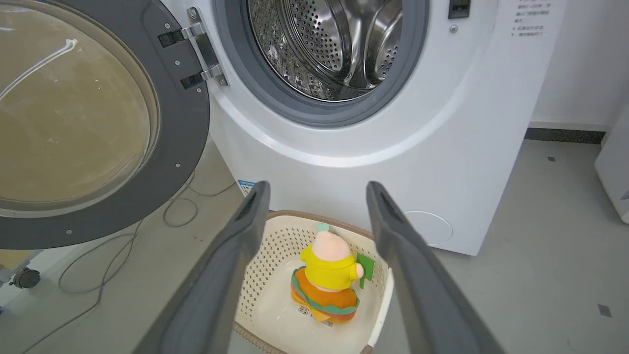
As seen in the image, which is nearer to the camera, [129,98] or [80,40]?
[80,40]

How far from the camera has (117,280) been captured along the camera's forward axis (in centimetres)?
68.3

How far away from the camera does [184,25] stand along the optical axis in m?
0.43

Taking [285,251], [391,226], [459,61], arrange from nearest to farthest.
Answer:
[391,226] → [459,61] → [285,251]

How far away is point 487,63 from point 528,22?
0.05 metres

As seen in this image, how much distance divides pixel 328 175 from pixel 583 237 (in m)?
0.58

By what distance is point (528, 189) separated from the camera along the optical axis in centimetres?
62.7

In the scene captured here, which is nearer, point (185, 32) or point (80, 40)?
point (80, 40)

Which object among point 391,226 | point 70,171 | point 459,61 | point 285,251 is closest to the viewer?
point 391,226

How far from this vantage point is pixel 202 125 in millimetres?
476

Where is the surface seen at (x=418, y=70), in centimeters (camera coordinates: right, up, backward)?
(14.4, 14.3, -32.8)

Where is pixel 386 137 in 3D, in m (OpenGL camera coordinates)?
(0.126, 0.063, -0.416)

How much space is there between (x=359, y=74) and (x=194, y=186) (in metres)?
0.76

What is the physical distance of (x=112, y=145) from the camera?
1.303 ft

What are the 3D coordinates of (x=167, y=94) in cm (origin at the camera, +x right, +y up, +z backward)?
(-25.1, 13.7, -41.3)

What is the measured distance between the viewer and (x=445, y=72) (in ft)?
1.04

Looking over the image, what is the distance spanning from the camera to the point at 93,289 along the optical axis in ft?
2.21

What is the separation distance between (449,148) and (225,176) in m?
0.83

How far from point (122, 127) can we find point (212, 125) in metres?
0.20

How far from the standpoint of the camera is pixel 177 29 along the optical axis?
396 millimetres

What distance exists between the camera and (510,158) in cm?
33.5

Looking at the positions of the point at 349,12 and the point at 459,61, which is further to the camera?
the point at 349,12

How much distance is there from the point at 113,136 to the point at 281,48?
490 mm
